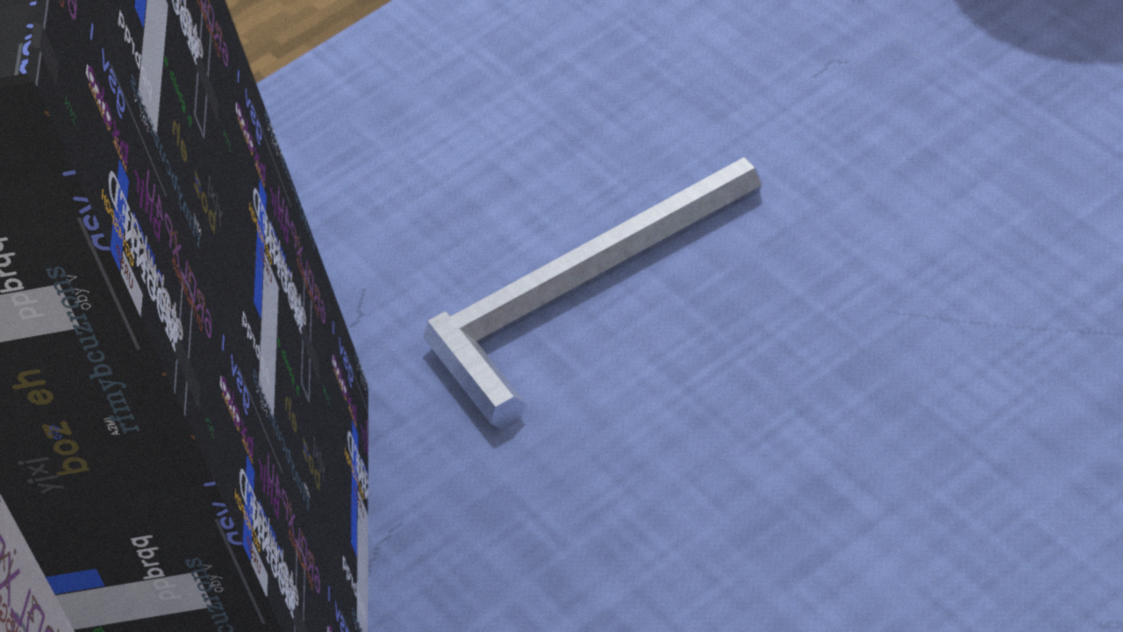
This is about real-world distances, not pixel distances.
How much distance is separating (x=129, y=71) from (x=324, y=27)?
1.57m

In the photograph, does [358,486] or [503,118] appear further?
[503,118]

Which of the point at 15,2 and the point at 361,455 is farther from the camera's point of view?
the point at 361,455

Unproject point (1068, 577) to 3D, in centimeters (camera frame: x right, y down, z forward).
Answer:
(7.8, 4.0, 41.3)

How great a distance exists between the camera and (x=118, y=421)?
0.34 meters

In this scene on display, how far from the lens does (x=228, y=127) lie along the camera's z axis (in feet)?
1.29

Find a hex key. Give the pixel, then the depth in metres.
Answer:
(568, 279), 0.473 metres

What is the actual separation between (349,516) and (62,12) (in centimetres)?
13.8

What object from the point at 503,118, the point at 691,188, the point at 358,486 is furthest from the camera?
the point at 503,118

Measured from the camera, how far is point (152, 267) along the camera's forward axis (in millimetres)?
337

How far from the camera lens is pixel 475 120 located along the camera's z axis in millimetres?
514

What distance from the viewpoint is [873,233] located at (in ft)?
1.55

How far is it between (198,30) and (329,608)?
0.09m

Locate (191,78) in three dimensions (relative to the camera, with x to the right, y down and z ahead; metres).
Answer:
(-0.052, -0.033, 0.376)

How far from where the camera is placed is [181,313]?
0.35 m

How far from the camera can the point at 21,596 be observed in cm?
25.4

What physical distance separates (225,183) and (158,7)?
3.2 cm

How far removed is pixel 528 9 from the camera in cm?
53.4
